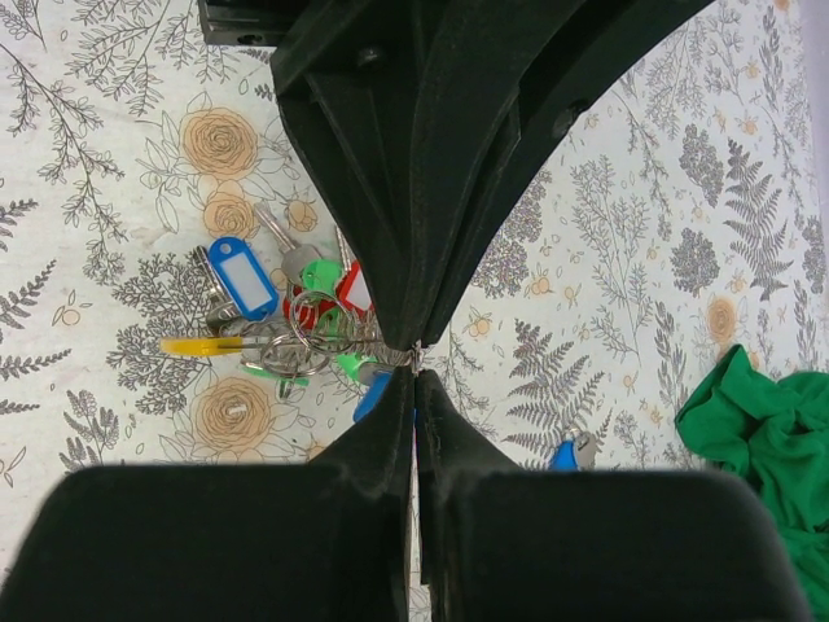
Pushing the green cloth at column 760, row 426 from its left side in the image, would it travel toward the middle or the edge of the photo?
the edge

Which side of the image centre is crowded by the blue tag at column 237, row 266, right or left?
left

